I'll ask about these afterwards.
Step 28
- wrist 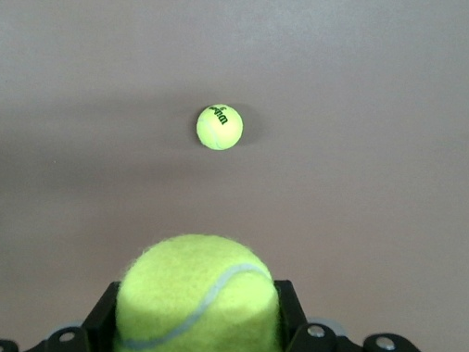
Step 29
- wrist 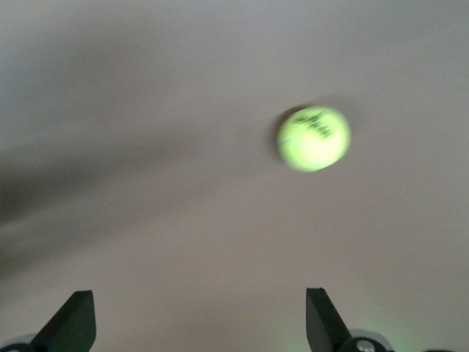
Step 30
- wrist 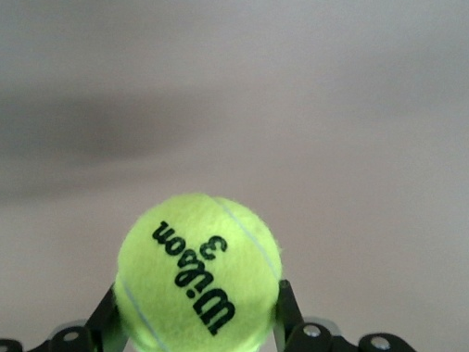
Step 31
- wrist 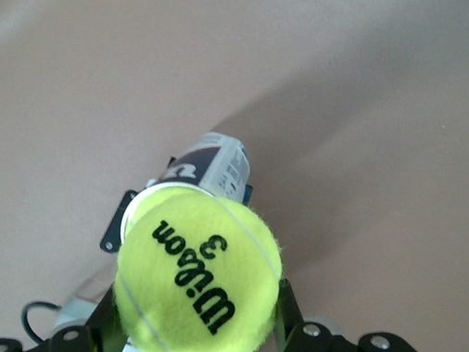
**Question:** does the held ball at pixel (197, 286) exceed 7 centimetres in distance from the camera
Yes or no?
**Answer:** Yes.

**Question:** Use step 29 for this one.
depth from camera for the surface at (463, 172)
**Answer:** That's 48.9 centimetres.

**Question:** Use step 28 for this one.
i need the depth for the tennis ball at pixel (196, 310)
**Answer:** Depth: 11.1 centimetres.

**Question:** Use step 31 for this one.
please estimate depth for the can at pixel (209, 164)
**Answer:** Approximately 27.2 centimetres.

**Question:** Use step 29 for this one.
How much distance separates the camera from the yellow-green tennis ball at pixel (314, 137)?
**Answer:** The yellow-green tennis ball at pixel (314, 137) sits about 36.7 centimetres away.

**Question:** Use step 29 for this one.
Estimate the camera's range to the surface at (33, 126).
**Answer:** Maybe 37.1 centimetres.

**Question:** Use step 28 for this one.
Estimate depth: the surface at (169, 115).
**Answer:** I'd say 55.9 centimetres.

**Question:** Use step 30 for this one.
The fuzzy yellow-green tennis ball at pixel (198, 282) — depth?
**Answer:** Looks like 11.7 centimetres.

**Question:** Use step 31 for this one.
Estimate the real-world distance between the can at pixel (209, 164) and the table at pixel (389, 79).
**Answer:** Somewhere around 23.8 centimetres.

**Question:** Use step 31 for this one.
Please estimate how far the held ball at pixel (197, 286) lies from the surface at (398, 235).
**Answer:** roughly 37.0 centimetres

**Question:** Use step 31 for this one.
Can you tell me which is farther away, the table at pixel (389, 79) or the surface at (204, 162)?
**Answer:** It would be the table at pixel (389, 79).

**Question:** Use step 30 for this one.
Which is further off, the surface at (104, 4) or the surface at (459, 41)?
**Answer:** That's the surface at (459, 41).

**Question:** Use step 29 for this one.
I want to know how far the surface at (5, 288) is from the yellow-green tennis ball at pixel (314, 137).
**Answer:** About 43.7 centimetres.

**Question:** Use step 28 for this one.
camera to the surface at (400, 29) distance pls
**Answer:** It's roughly 52.5 centimetres from the lens.

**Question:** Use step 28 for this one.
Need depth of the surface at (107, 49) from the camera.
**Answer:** About 52.3 centimetres.

